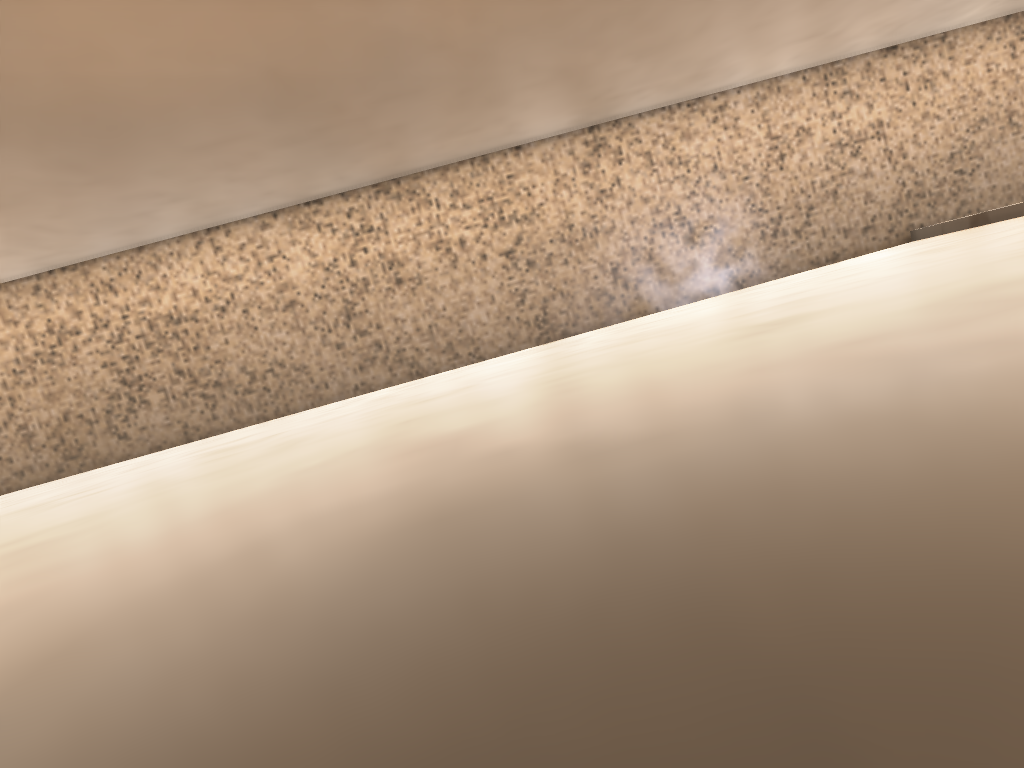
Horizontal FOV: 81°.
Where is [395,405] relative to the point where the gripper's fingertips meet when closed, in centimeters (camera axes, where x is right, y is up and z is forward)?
(-4.0, 0.6, 7.1)

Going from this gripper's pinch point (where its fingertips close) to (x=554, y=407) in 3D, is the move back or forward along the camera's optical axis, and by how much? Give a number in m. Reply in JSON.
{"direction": "back", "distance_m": 0.048}

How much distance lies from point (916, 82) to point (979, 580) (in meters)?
0.545

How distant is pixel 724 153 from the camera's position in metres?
0.433

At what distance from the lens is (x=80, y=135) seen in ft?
0.815

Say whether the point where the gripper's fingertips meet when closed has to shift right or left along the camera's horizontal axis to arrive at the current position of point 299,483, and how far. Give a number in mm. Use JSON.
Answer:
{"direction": "left", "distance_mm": 32}

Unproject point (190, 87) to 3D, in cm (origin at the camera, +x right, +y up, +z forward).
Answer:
(-12.6, 11.6, 23.5)

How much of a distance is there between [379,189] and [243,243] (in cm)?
10.2

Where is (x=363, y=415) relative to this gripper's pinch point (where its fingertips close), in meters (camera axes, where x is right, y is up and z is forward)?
(-0.051, 0.002, 0.065)

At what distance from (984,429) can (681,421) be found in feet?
0.099

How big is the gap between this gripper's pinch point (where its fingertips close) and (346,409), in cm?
15.9

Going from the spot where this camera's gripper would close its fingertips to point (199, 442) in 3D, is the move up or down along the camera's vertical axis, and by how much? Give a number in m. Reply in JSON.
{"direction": "down", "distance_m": 0.024}

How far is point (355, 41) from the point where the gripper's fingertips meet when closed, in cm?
17.8

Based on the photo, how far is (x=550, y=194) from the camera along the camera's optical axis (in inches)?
16.87

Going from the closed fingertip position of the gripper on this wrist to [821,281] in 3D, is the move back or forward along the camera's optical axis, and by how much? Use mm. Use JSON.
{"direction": "forward", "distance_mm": 109}

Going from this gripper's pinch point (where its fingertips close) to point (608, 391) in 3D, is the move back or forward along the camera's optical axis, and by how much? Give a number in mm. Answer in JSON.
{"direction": "back", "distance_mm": 46}

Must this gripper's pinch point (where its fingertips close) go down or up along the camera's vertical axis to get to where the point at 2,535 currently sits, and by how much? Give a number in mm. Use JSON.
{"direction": "down", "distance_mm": 24}

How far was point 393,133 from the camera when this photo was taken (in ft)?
1.113

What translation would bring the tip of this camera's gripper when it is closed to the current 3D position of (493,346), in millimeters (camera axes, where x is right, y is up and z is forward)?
(-10, 41, 280)

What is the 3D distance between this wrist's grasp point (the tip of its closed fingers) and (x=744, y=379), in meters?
0.081
